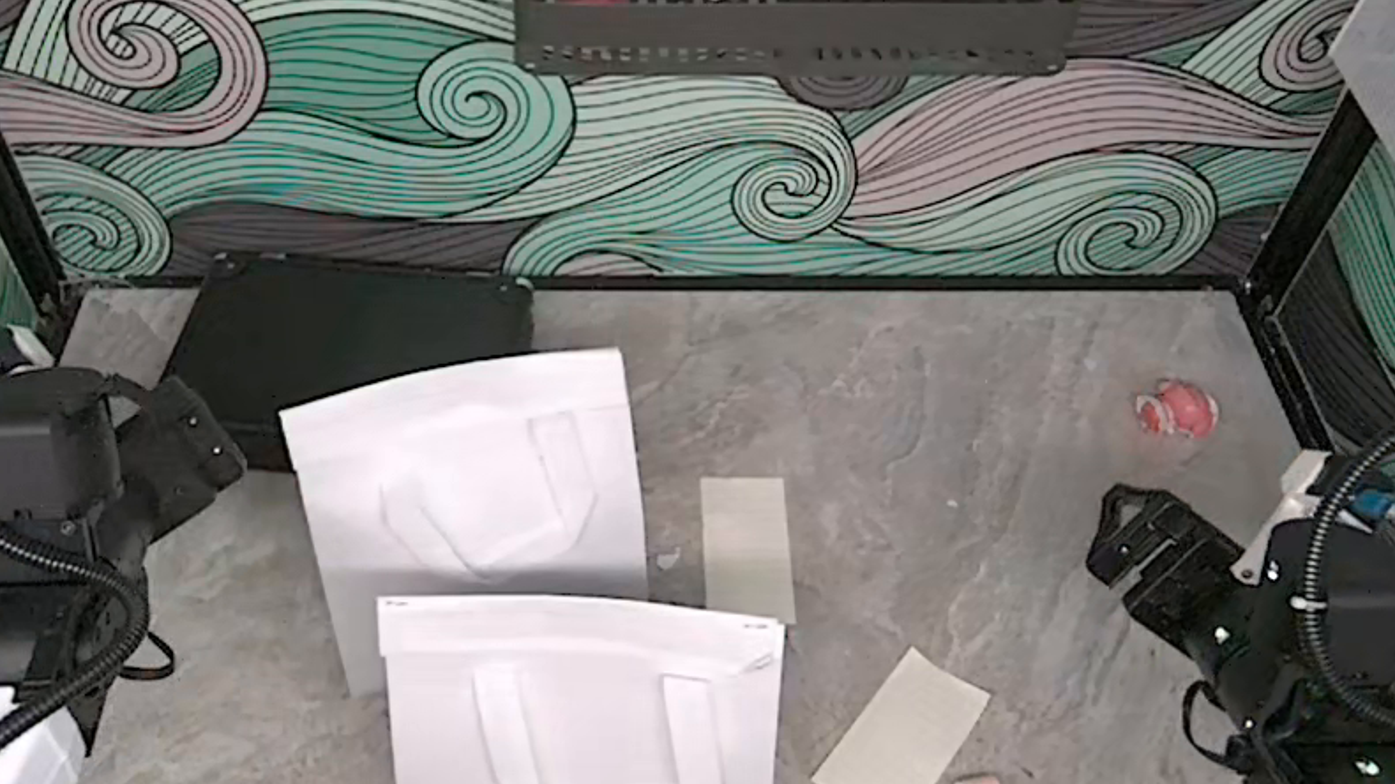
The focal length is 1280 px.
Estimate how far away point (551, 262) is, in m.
1.260
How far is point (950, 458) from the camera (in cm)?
110.5
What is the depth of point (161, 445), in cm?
69.6
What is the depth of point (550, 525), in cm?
89.1
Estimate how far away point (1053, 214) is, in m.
1.232
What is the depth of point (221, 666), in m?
0.980
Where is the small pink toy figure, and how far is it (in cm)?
(1173, 408), 110.7 cm
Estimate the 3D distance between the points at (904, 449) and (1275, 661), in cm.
49.4
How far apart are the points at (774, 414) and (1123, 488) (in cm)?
38.6
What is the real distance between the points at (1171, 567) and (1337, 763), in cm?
15.7
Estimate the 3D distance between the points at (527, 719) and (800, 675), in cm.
29.4
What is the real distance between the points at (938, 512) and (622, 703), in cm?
43.2
